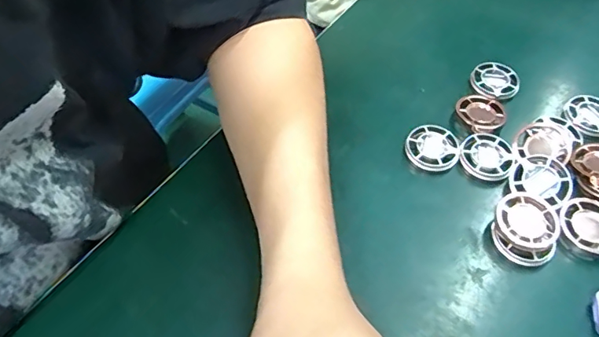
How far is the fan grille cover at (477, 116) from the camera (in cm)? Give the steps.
Endpoints: (455, 113), (506, 113)
True size ≈ 4.0 cm
Size in pixels = 506 - 455 = 51 px
Focal length ≈ 490 px
Depth = focal length · true size / size in pixels = 490 · 4.0 / 51 = 38.4 cm
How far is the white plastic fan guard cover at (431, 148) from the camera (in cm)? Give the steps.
Endpoints: (404, 149), (459, 149)
True size ≈ 4.2 cm
Size in pixels = 459 - 404 = 55 px
Depth = focal length · true size / size in pixels = 490 · 4.2 / 55 = 37.4 cm
